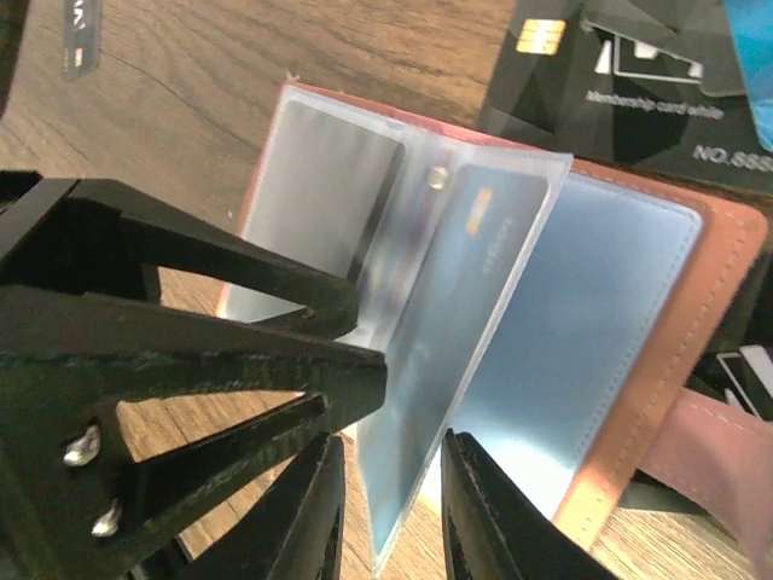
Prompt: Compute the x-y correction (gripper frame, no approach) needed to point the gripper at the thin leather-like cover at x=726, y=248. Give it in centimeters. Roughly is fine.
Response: 7 centimetres to the right and 4 centimetres up

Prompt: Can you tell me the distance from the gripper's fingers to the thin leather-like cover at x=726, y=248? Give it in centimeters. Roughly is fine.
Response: Roughly 8 centimetres

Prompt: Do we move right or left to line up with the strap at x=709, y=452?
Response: Right

